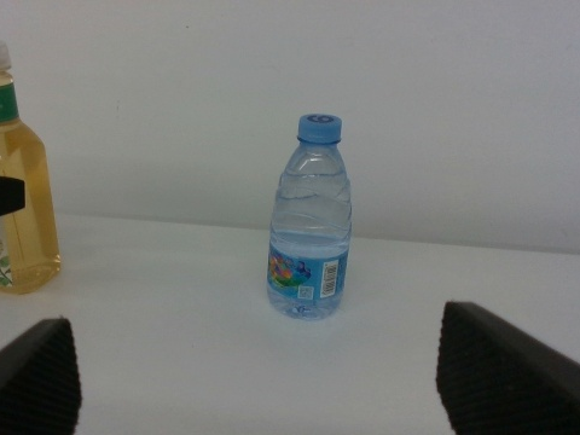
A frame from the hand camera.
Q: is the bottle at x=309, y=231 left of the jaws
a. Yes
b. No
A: b. No
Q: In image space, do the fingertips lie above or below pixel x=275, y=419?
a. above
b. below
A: a. above
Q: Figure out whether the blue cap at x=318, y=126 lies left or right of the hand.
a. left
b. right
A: b. right
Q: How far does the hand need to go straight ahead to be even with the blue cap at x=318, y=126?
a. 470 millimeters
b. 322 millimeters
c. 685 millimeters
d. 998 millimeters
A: b. 322 millimeters
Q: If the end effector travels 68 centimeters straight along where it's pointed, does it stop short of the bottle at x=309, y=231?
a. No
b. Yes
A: a. No
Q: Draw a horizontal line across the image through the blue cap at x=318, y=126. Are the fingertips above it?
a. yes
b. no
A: b. no
